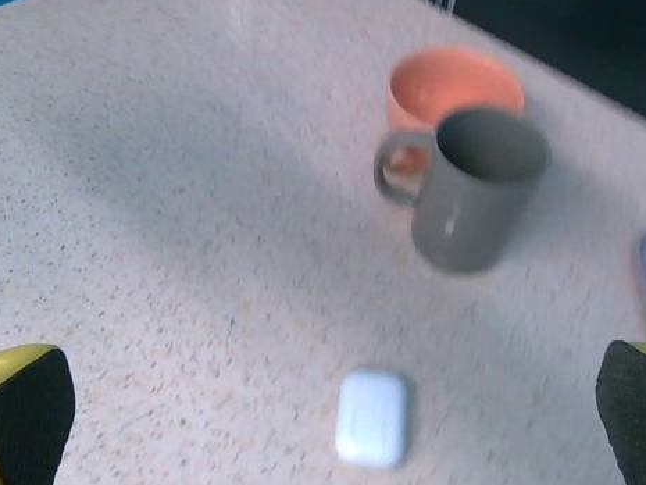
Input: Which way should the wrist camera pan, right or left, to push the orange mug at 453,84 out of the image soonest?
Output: left
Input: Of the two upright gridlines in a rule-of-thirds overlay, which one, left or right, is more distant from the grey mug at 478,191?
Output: left
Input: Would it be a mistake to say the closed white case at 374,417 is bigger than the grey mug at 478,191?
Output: yes
